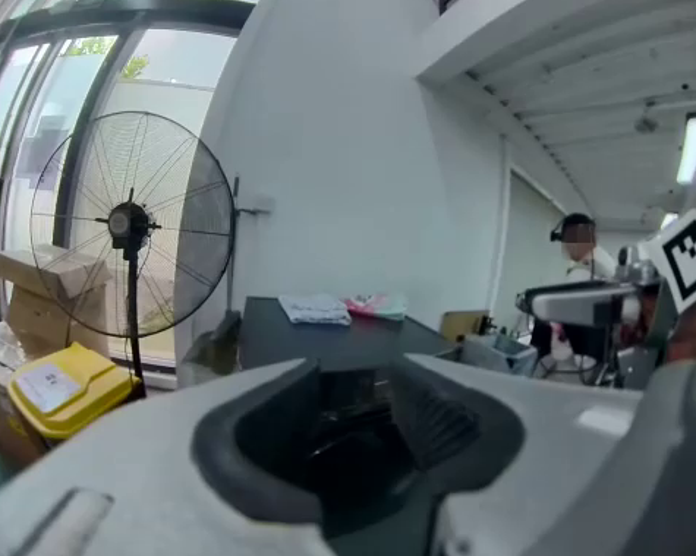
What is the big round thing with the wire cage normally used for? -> Blowing air to cool a space
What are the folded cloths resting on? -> They are resting on a dark, flat tabletop.
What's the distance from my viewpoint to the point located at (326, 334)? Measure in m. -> 0.588 metres
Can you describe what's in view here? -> A gripper with dark jaws reaches toward a dark table by a pale wall, where a whitish folded cloth lies next to a pink and pale green one. On the left are a large black fan, cardboard boxes and a yellow-lidded bin in front of tall windows. On the right, a person wearing headphones is in the background near some equipment.
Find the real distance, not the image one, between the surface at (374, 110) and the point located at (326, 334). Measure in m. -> 1.235 metres
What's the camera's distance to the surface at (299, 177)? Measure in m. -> 0.998 metres
